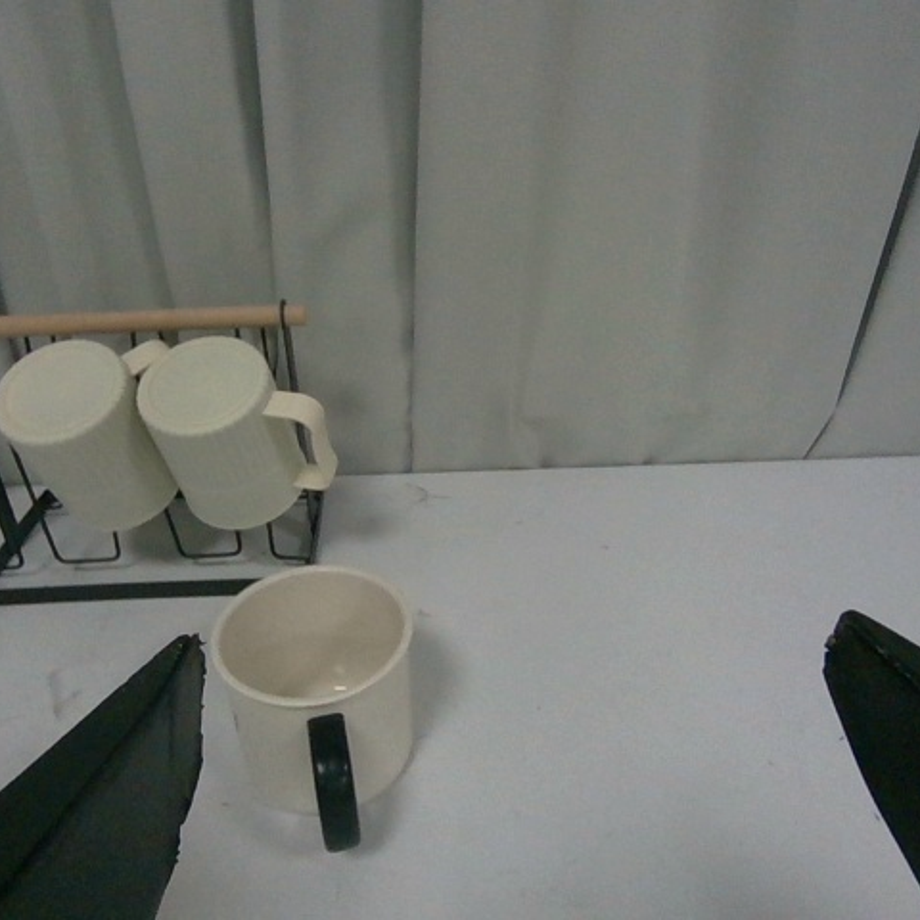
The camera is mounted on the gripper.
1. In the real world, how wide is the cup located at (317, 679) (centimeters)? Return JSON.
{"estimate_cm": 8.7}
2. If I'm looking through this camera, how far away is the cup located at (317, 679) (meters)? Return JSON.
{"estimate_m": 0.441}
